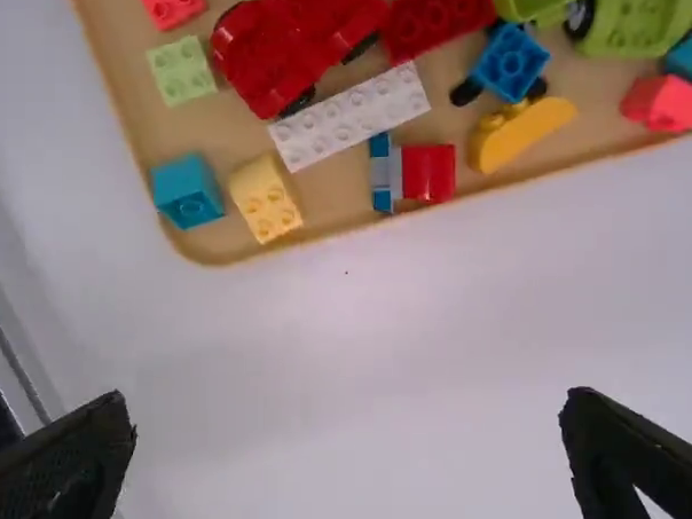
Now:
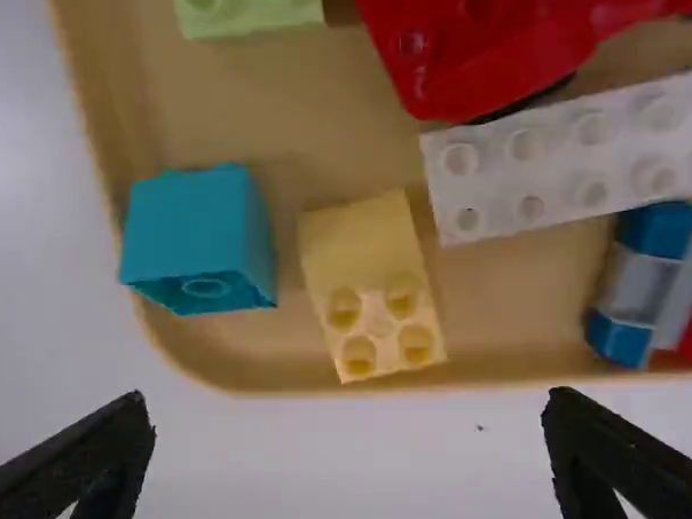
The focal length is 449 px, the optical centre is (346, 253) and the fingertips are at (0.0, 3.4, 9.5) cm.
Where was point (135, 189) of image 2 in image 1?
[153, 170]
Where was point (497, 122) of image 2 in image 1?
[295, 115]
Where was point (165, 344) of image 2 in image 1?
[178, 247]
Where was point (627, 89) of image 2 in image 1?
[345, 92]
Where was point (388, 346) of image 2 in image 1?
[275, 220]
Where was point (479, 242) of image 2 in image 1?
[305, 168]
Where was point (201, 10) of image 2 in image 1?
[171, 96]
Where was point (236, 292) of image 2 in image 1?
[206, 209]
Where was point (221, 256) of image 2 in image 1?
[196, 186]
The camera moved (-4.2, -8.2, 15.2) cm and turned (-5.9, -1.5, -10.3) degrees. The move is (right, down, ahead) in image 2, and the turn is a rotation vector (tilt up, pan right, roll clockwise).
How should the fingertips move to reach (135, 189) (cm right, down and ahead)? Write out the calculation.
Match in image 1: (153, 170)
Lens distortion: small
With the camera's turn undone = (153, 170) rotated by (5.9, 1.5, 10.3) degrees = (184, 89)
Shift in y = 89 - 189 = -100 px
Pixels from centre = 89 - 253 = -164 px
Depth = (focal length * move down - pixels from centre * move ahead) / shift = (449 * (-8.2) - (-164) * 15.2) / (-100) = (-3681.8 - (-2492.8)) / (-100) = -1189 / (-100) = 11.9 cm
Right of the camera = (x - centre x) * depth / focal length = (135 - 346) * 11.9 / 449 = -5.6 cm
Down from the camera = (y - centre y) * depth / focal length = (189 - 253) * 11.9 / 449 = -1.7 cm
From the fingertips = (right, down, depth) - fingertips = (-5.6, -1.7, 11.9) - (0.0, 3.4, 9.5) = (-5.6, -5.1, 2.4) cm
Is that point where the fingertips would close? no
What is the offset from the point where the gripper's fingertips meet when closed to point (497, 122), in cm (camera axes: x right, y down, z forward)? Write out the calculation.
Match in image 1: (295, 115)
Lens distortion: small
With the camera's turn undone = (295, 115) rotated by (5.9, 1.5, 10.3) degrees = (336, 57)
Shift in x = 336 - 497 = -161 px
Pixels from centre = 336 - 346 = -10 px
Depth = (focal length * move right - pixels from centre * move ahead) / shift = (449 * (-4.2) - (-10) * 15.2) / (-161) = (-1885.8 - (-152)) / (-161) = -1733.8 / (-161) = 10.8 cm
Right of the camera = (x - centre x) * depth / focal length = (497 - 346) * 10.8 / 449 = 3.6 cm
Down from the camera = (y - centre y) * depth / focal length = (122 - 253) * 10.8 / 449 = -3.2 cm
From the fingertips = (right, down, depth) - fingertips = (3.6, -3.2, 10.8) - (0.0, 3.4, 9.5) = (3.6, -6.6, 1.3) cm
Is that point where the fingertips would close? no
